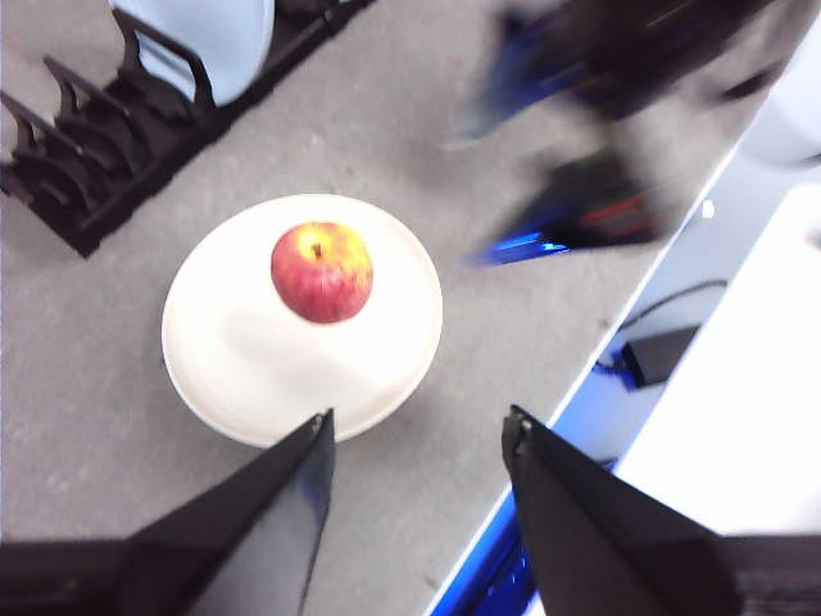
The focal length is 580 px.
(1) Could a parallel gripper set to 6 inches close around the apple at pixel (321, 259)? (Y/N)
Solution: Y
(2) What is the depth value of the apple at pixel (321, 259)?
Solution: About 14.3 inches.
